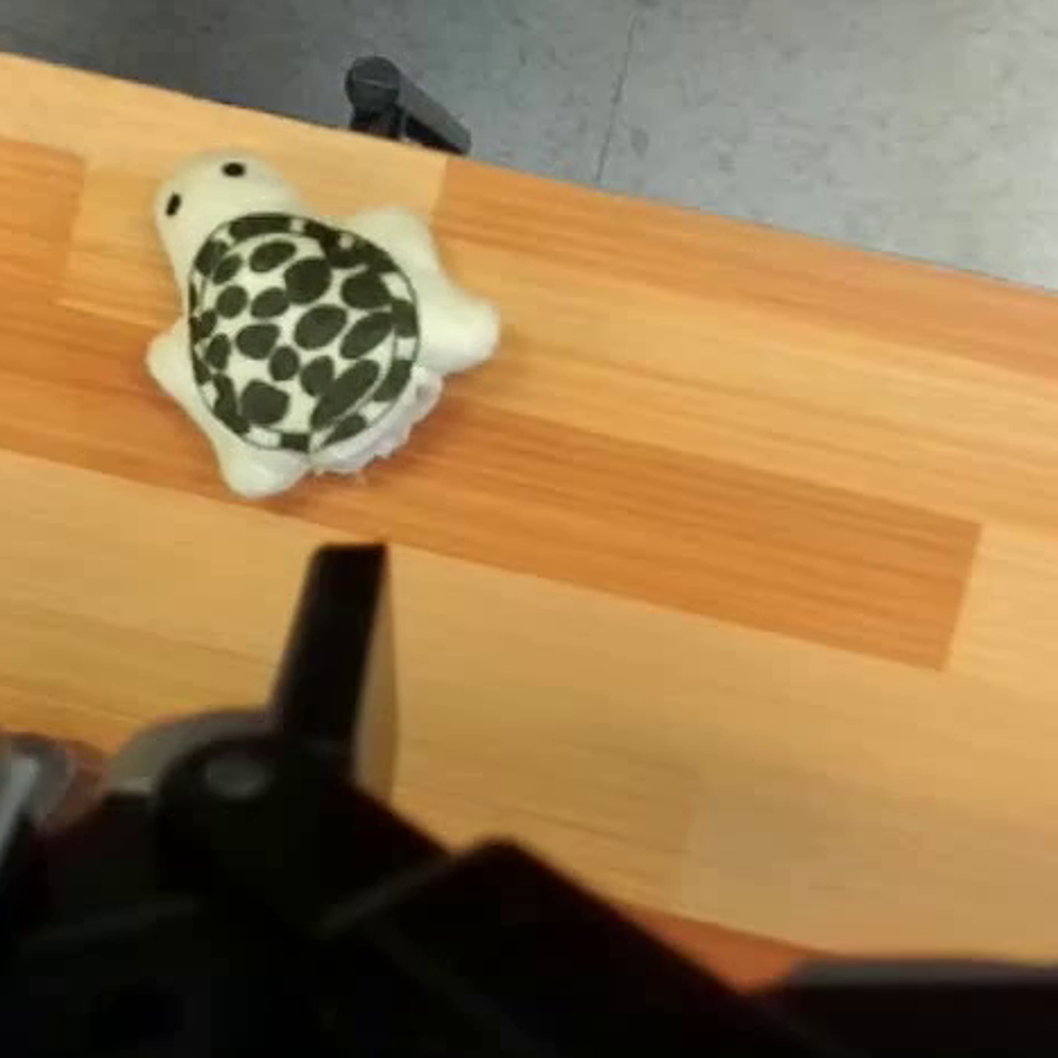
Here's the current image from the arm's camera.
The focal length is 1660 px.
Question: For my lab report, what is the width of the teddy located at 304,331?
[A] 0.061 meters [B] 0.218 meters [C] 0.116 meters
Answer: [A]

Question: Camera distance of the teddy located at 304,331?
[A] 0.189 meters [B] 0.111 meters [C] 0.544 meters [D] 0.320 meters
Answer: [D]

